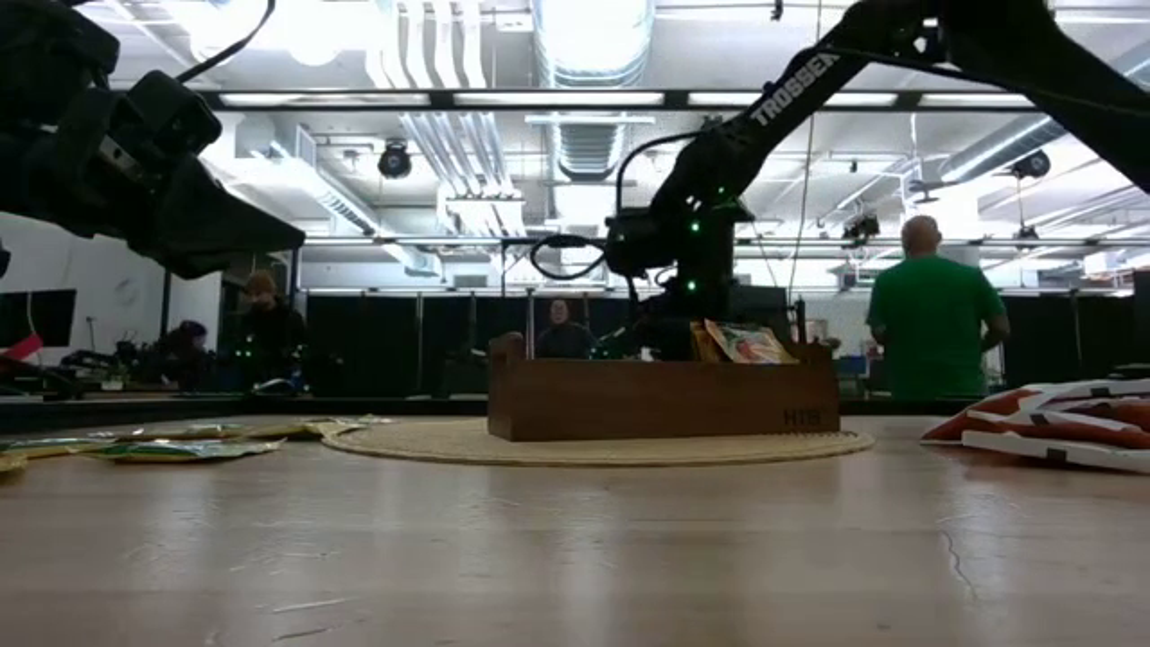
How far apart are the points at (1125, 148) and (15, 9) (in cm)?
73.3
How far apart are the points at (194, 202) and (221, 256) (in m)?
0.037
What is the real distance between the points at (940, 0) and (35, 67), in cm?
63.9
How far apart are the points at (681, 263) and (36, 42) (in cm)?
50.9
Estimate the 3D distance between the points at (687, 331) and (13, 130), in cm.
48.8
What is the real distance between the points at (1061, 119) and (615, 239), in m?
0.384
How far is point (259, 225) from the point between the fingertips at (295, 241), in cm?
2.3
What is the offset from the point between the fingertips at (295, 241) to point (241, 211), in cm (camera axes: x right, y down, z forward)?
-2.8, -1.8, -1.5
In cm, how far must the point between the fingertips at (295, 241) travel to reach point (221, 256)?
4.8
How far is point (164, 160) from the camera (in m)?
0.358
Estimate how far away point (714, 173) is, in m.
0.573
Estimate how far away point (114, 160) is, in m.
0.320
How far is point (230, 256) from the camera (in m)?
0.391
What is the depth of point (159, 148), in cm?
38.5
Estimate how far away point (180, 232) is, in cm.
36.2
